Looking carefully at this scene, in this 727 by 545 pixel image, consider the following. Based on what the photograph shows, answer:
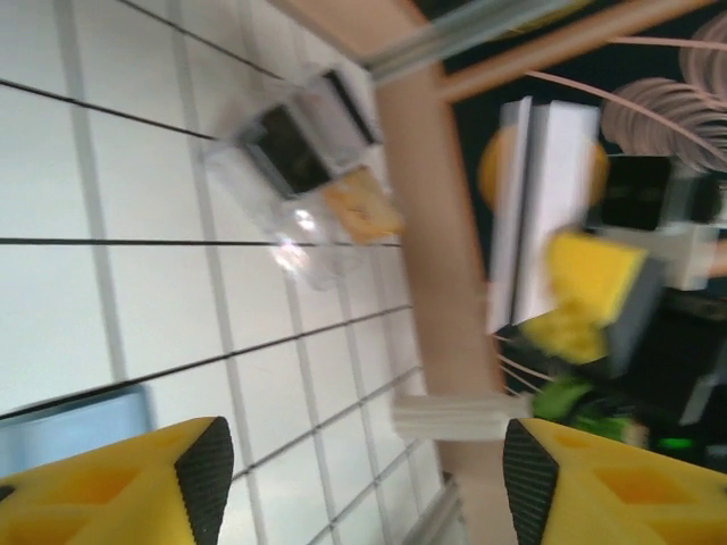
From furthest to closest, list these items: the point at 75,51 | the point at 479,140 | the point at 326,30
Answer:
the point at 479,140
the point at 326,30
the point at 75,51

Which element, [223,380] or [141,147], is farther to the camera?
[223,380]

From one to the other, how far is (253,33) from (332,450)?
0.47 meters

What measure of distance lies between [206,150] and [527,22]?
55.8 centimetres

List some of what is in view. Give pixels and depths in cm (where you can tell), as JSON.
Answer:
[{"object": "clear plastic tray", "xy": [301, 159]}, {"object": "held card", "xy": [545, 217], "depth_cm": 17.5}]

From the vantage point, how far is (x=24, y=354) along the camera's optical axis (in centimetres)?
26.0

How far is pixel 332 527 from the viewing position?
46.9cm

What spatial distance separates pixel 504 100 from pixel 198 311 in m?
0.58

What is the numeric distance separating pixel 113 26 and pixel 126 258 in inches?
7.27

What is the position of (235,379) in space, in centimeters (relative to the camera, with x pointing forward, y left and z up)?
(39.4, 11.0, -9.2)

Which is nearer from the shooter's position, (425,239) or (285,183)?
(285,183)

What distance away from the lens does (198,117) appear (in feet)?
1.34

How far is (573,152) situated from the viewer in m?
0.18

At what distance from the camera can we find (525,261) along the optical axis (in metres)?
0.17

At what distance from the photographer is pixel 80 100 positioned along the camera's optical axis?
1.032 feet

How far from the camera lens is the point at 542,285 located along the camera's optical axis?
0.18 metres

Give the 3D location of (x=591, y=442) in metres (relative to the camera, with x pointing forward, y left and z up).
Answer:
(0.078, -0.040, -0.029)

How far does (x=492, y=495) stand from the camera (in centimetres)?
74.4
